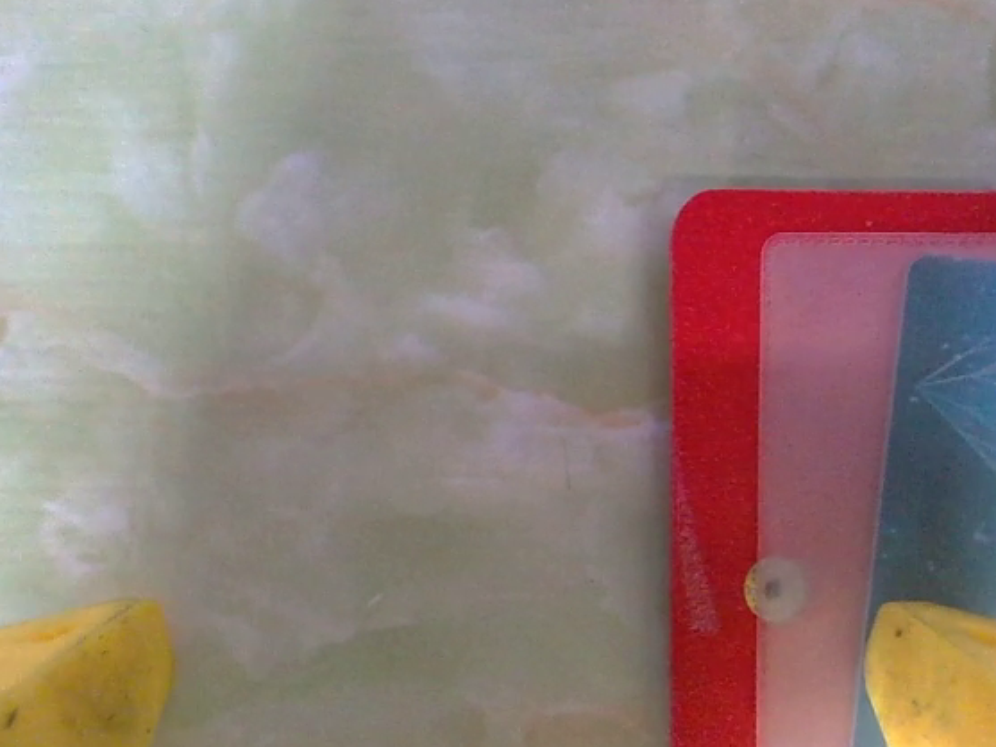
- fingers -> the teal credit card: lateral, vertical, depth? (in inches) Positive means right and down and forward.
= 2.5, -0.2, 0.3
